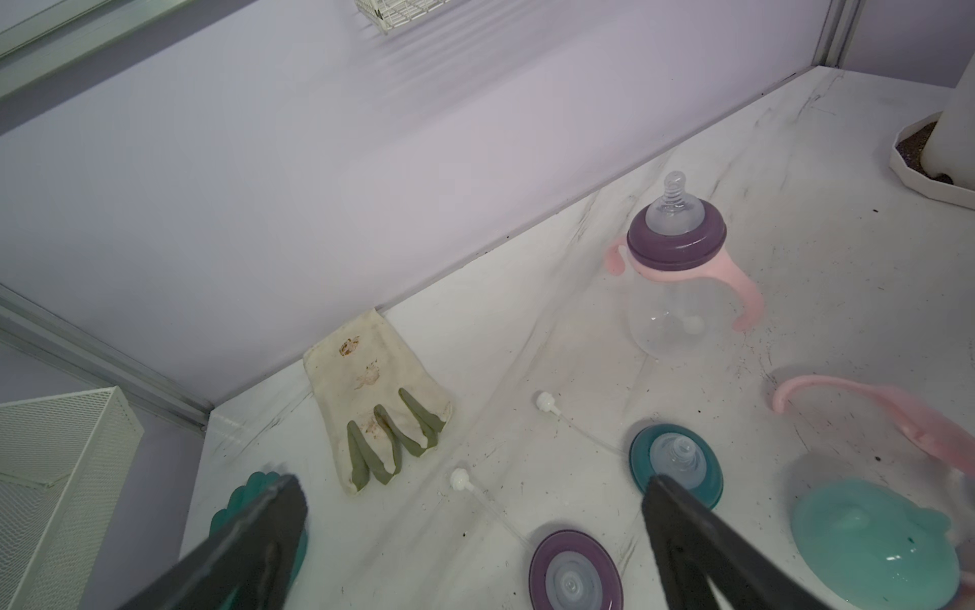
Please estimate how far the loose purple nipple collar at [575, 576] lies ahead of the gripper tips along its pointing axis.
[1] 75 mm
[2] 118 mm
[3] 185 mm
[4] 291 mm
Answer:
[1] 75 mm
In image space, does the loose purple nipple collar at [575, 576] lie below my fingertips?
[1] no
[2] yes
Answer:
[2] yes
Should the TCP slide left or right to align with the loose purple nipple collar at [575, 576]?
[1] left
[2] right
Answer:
[2] right
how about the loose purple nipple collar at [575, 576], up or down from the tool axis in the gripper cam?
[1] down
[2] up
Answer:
[1] down
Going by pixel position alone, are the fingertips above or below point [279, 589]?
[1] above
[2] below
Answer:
[1] above
